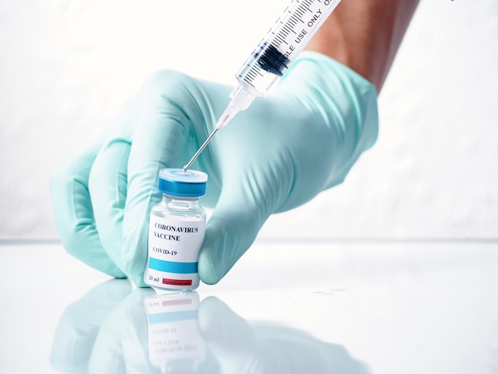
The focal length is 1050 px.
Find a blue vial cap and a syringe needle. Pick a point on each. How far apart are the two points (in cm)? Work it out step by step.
Blue vial cap: at (182, 182), depth: about 43.1 cm
Syringe needle: at (200, 149), depth: about 45.1 cm
Difference in the image plane: about 1.6 cm
Depth difference = 45.1 - 43.1 = 2.0 cm
Distance = sqrt(difference in the image plane^2 + depth difference^2) = sqrt(1.6^2 + 2.0^2) = 2.6 cm
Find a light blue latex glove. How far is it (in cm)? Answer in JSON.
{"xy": [232, 161], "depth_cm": 48.7}
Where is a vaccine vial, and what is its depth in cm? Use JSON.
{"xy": [176, 231], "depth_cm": 43.7}
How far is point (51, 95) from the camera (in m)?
0.686
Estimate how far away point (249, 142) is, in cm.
49.2
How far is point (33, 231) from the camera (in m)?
0.674
